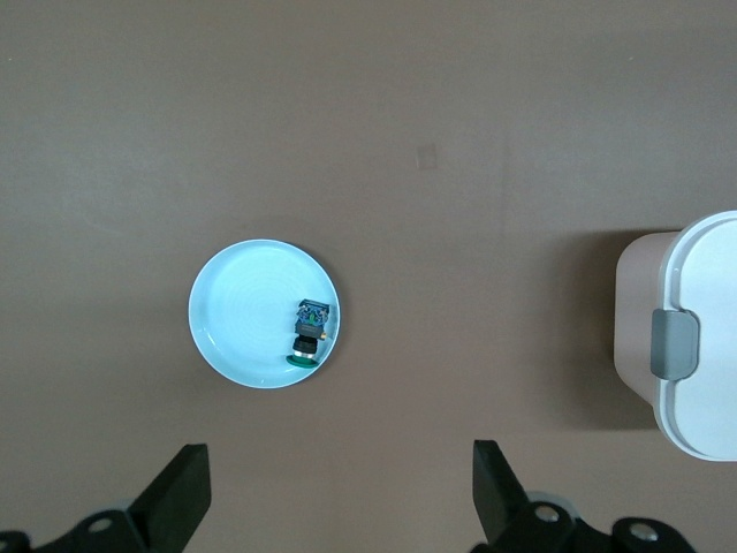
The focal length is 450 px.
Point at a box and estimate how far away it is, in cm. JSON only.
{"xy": [691, 346], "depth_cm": 40.0}
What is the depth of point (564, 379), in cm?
56.3
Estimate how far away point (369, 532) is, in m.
0.591
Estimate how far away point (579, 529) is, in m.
0.101
